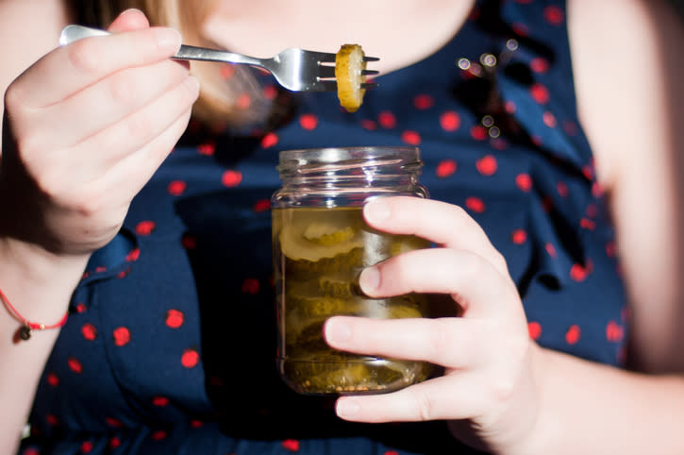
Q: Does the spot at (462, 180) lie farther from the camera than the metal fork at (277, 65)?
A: Yep
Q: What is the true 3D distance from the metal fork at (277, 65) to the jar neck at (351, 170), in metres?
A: ~0.077 m
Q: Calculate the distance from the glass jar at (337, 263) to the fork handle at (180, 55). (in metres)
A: ~0.118 m
